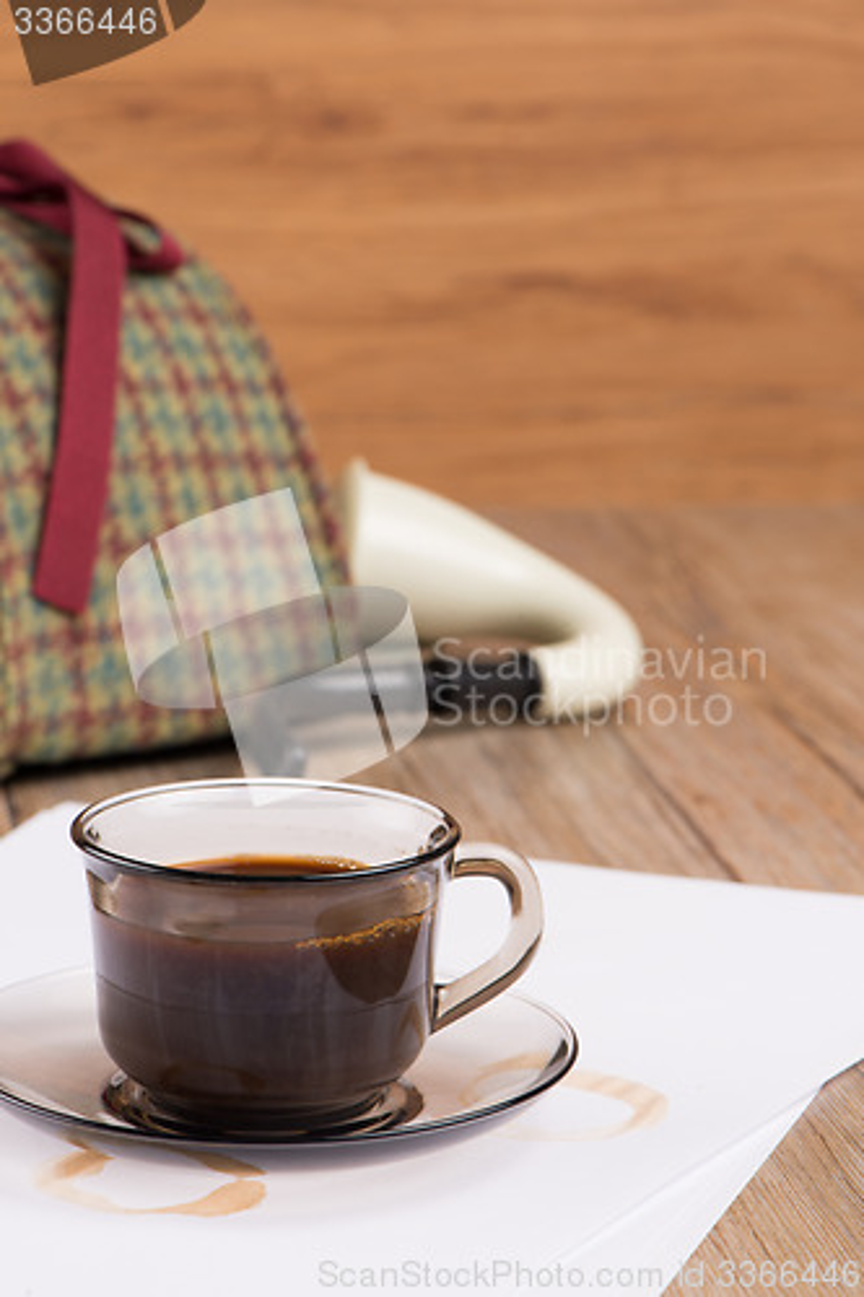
> What's the real length of the cup rim at (258, 880), longest dimension?
A. 8.3 cm
B. 14.9 cm
C. 26.6 cm
D. 47.6 cm
A
> Verify: width of the glass coffee cup at (281, 945) > 21 cm?
A. Yes
B. No
B
> The cup rim at (258, 880) or the cream colored pipe at (489, 590): which one is nearer the camera?
A. the cup rim
B. the cream colored pipe
A
> In this picture, how far from the camera is the glass coffee cup at (281, 945)?
A. 98.5 cm
B. 60.4 cm
B
